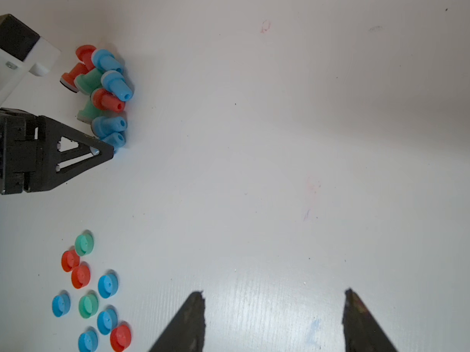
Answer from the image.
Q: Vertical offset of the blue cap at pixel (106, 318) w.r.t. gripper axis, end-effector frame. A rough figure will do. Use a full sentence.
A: According to the wrist camera, the blue cap at pixel (106, 318) sits relative to the claw's center line at 22 cm down.
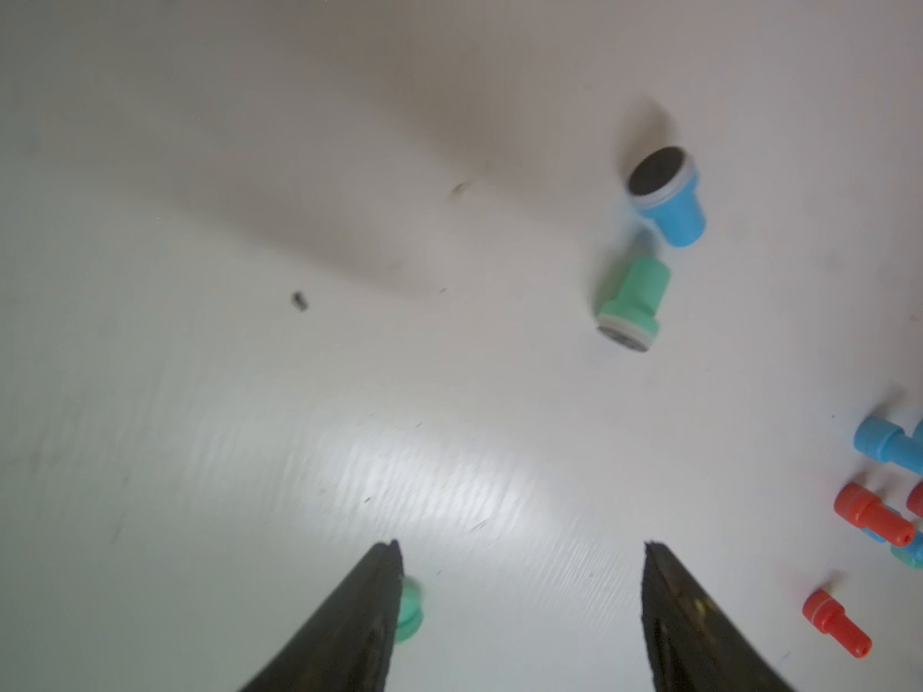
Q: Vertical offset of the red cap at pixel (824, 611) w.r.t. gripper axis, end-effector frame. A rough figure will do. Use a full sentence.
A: According to the wrist camera, the red cap at pixel (824, 611) sits relative to the claw's center line at 23 cm down.
